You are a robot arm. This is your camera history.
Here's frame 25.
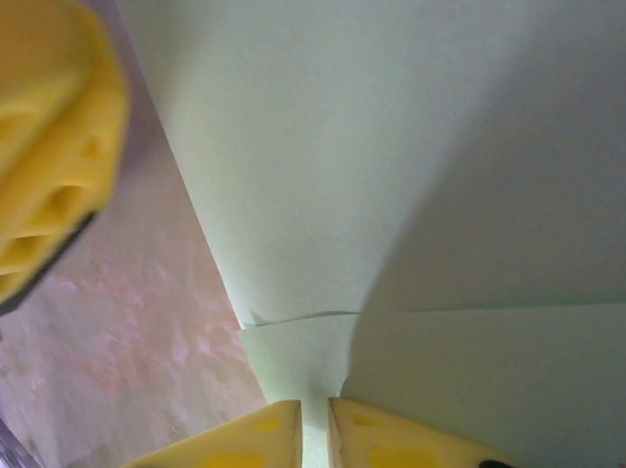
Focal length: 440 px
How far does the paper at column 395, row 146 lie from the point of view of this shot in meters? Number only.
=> 0.068
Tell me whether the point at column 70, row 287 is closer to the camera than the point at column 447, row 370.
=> No
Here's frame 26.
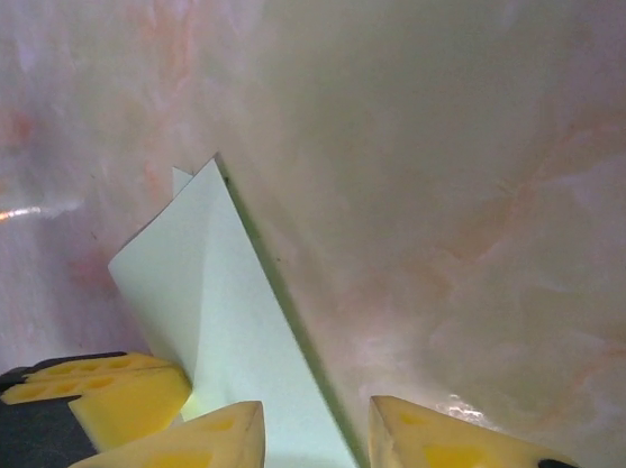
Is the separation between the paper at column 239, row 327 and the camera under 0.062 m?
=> No
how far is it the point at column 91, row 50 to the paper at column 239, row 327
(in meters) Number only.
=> 0.115
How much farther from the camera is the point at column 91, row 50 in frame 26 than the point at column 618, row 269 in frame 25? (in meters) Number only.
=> 0.108
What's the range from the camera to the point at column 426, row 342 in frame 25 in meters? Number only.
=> 0.073
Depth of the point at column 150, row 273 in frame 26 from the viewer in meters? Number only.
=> 0.173
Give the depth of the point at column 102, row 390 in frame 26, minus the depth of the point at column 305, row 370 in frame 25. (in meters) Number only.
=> 0.055
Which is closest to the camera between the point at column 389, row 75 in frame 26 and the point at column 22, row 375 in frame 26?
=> point at column 389, row 75 in frame 26
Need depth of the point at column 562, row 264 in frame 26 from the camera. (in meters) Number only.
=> 0.075
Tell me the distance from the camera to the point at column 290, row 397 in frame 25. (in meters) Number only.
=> 0.102
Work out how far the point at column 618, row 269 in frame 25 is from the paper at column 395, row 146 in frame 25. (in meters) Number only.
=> 0.034
